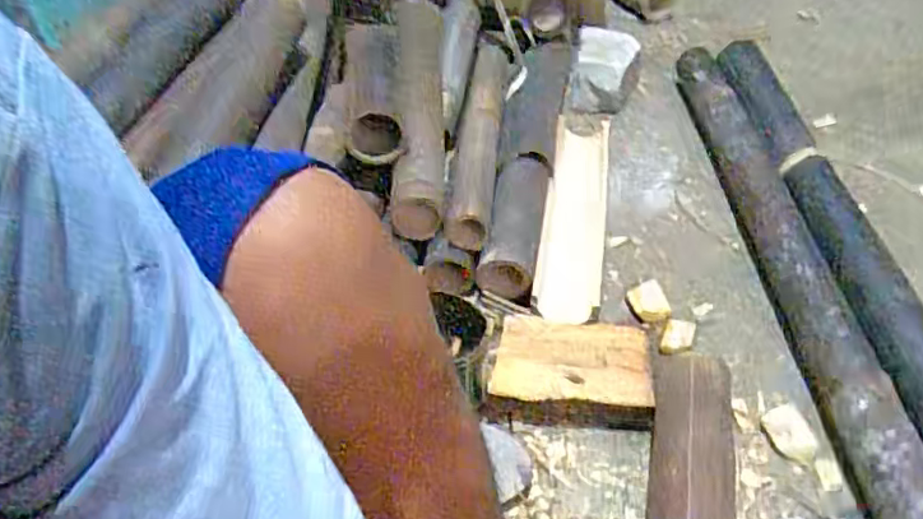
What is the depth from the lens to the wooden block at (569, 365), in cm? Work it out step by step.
Edges: (487, 364), (654, 380)
Actual span across the line of sight ≈ 18.2 cm
Span in pixels = √((654 − 487)² + (380 − 364)²) = 168 px
Focal length ≈ 720 px
Depth = focal length × actual span ÷ span in pixels = 720 × 18.2 ÷ 168 = 78.0 cm
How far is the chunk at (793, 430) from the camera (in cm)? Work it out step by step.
Edges: (773, 406), (809, 464)
Actual span across the line of sight ≈ 6.9 cm
Span in pixels = √((809 − 773)² + (464 − 406)²) = 68 px
Depth = focal length × actual span ÷ span in pixels = 720 × 6.9 ÷ 68 = 73.1 cm
